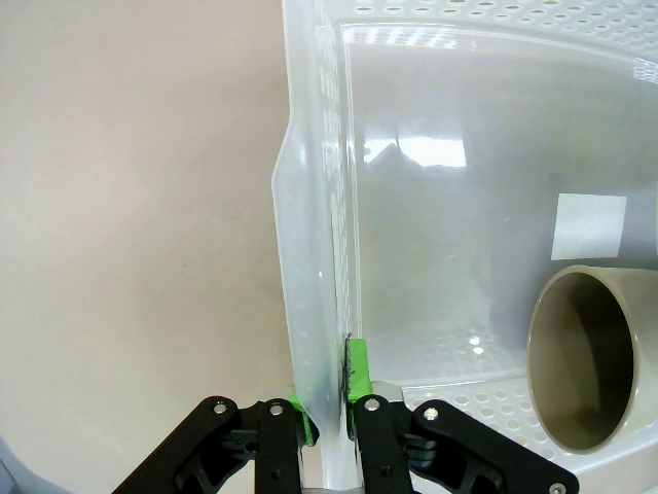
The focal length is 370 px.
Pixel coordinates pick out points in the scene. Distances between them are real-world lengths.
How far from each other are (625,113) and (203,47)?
0.224 m

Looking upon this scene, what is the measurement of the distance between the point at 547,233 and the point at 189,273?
0.639ft

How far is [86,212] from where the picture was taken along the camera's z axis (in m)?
0.194

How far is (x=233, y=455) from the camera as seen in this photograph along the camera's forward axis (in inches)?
3.74

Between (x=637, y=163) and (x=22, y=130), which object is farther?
(x=22, y=130)

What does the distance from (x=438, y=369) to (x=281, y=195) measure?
0.149 meters

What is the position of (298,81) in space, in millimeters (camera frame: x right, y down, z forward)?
(-7, -43, 88)

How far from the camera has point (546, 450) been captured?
0.159 meters

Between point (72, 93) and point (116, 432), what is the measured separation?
26.6cm

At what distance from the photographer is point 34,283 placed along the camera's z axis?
0.217 m

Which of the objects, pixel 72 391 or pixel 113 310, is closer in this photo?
pixel 113 310

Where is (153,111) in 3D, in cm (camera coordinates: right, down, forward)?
(-9.2, -7.4, 17.1)

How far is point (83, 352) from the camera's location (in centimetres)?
23.1

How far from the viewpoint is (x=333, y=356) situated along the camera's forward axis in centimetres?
10.9

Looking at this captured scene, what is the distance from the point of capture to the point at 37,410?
27.1cm

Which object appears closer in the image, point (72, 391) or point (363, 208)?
point (363, 208)

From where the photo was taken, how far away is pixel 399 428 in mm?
93

